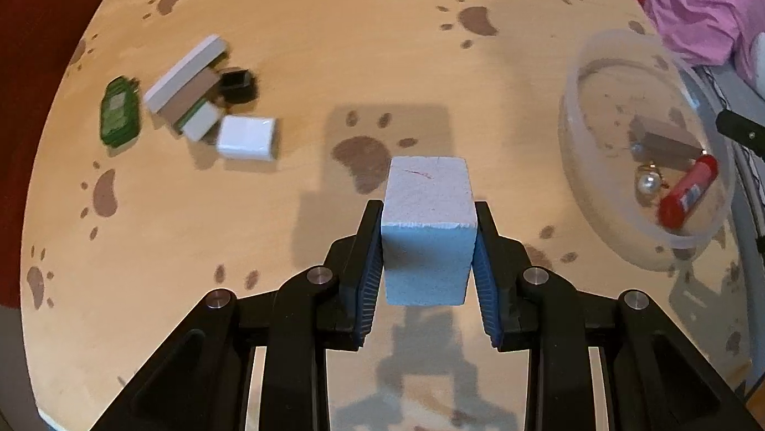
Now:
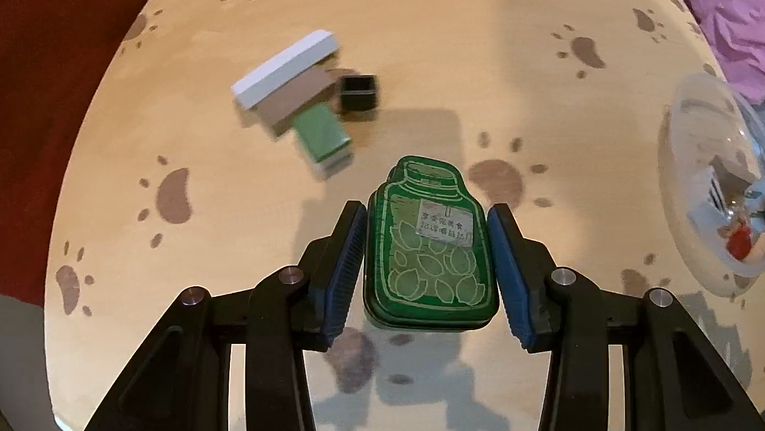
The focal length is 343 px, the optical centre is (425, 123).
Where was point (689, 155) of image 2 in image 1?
[603, 117]
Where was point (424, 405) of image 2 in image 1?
hidden
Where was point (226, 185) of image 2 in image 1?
[140, 179]
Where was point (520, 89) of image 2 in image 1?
[394, 66]
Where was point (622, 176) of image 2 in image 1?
[510, 144]
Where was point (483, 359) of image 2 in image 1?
hidden
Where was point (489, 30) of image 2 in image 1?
[370, 12]
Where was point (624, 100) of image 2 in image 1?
[518, 65]
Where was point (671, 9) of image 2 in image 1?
out of view
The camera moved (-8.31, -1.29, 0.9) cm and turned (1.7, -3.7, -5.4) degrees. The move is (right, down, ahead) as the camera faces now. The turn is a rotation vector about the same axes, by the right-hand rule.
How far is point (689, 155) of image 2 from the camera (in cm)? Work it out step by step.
Same point in image 1: (603, 117)
Lens distortion: too large to triangulate
Estimated depth ≈ 27.0 cm
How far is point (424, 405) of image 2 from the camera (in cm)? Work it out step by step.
Same point in image 1: hidden, so can't triangulate
Estimated depth ≈ 15.7 cm
